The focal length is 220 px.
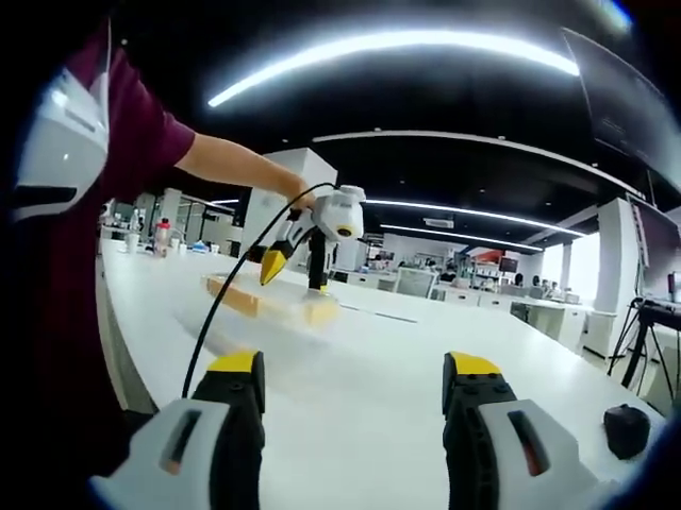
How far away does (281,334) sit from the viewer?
1.171 feet

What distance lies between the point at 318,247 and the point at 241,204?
4222 mm

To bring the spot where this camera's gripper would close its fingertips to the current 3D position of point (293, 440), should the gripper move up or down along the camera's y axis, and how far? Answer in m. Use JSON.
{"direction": "down", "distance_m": 0.084}

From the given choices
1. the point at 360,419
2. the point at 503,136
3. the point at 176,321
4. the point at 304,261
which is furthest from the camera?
the point at 304,261

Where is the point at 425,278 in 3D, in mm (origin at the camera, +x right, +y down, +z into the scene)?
(779, 219, 2368)

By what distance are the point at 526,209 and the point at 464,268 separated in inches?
87.59

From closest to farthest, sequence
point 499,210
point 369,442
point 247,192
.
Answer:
point 369,442 < point 247,192 < point 499,210

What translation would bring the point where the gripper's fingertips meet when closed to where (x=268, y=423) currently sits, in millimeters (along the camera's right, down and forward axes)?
(-81, 80, 10)

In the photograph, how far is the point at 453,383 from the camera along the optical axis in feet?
0.26

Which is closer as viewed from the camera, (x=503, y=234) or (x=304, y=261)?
(x=304, y=261)

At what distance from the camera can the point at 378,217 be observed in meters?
5.59

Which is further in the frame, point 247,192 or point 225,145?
point 247,192

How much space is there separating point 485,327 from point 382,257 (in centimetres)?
501.1

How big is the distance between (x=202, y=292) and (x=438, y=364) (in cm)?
56.3

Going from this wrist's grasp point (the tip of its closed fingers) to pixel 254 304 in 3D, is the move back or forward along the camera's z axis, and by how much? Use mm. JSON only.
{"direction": "forward", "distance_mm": 118}

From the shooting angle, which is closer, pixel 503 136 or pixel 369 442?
pixel 369 442

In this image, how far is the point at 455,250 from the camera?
17.904 ft

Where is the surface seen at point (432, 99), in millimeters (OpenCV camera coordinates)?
(911, -1848, 2000)

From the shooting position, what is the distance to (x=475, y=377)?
7.7cm

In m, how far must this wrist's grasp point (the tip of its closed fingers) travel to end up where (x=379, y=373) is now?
0.18

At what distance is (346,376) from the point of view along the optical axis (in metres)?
0.25

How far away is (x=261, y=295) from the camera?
260 millimetres

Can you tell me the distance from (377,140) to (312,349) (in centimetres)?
339.3

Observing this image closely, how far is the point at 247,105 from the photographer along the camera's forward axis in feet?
7.82

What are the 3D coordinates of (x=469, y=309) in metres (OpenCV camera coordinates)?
(0.566, 0.248, 0.975)

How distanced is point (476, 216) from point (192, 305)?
5783mm

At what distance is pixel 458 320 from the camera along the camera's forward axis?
695 millimetres
